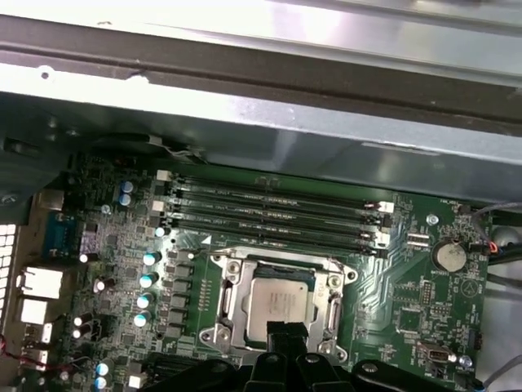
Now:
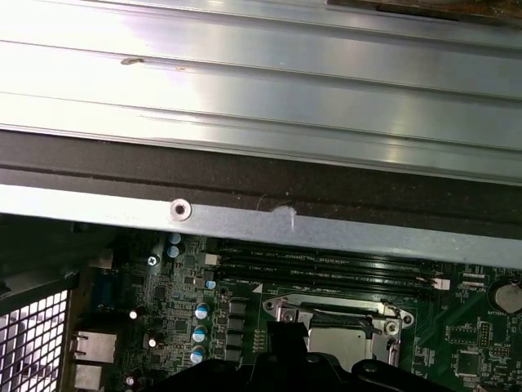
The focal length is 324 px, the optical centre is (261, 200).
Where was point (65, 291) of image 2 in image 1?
[13, 226]
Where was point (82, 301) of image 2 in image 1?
[33, 241]
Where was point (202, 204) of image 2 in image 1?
[65, 71]
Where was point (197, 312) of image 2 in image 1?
[145, 258]
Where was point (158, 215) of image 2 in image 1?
[28, 83]
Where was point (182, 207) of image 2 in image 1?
[47, 74]
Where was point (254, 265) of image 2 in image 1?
[204, 217]
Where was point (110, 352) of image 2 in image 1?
[56, 288]
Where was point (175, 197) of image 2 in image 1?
[41, 64]
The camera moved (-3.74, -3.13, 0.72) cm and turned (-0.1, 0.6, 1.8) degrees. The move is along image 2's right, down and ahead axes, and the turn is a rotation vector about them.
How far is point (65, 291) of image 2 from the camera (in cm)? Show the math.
In image 1: (13, 226)
Lens distortion: small
Corrected for the turn = (13, 226) rotated by (0.1, -0.6, -1.8) degrees = (9, 234)
Parallax in y = 234 - 291 = -57 px
Pixels from centre = 234 - 200 = 34 px
Depth = (focal length * move down - pixels from centre * move ahead) / parallax = (324 * (-3.13) - 34 * 0.72) / (-57) = (-1014.12 - 24.48) / (-57) = -1038.6 / (-57) = 18.2 cm
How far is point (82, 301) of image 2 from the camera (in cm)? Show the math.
In image 1: (33, 241)
Lens distortion: small
Corrected for the turn = (33, 241) rotated by (0.1, -0.6, -1.8) degrees = (29, 248)
Parallax in x = 29 - 82 = -53 px
Pixels from centre = 29 - 261 = -232 px
Depth = (focal length * move right - pixels from centre * move ahead) / parallax = (324 * (-3.74) - (-232) * 0.72) / (-53) = (-1211.76 - (-167.04)) / (-53) = -1044.72 / (-53) = 19.7 cm
